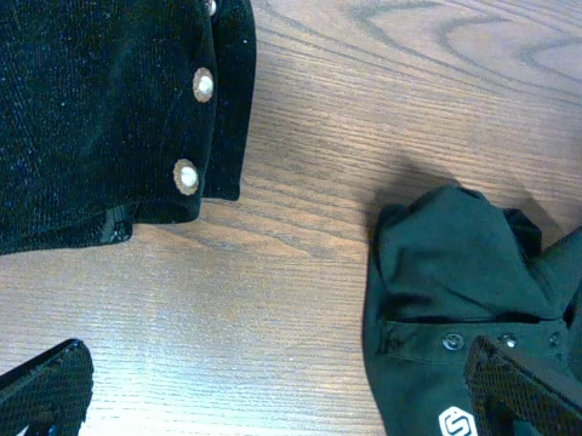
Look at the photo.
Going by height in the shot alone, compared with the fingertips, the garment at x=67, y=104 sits higher.
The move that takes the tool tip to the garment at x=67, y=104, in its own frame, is 138 millimetres to the left, 25 millimetres up and 201 millimetres forward.
